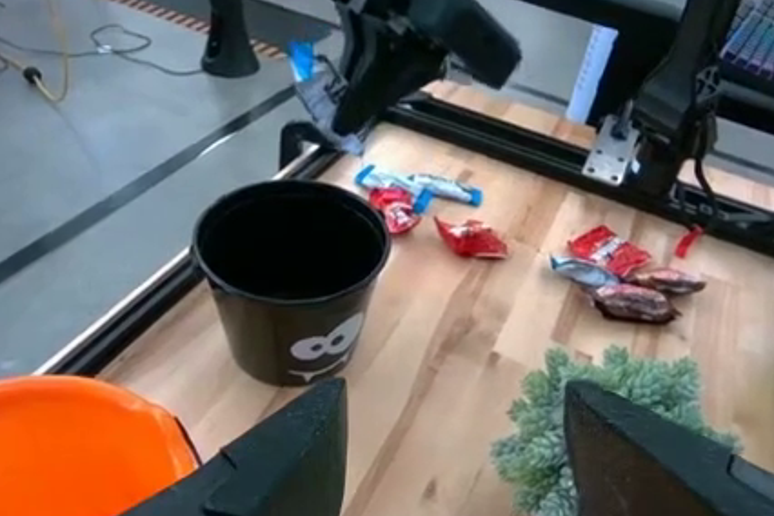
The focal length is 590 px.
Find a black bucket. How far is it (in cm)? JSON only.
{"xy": [289, 280], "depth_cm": 54.2}
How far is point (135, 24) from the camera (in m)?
2.94
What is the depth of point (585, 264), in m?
0.62
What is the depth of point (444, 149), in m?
0.78
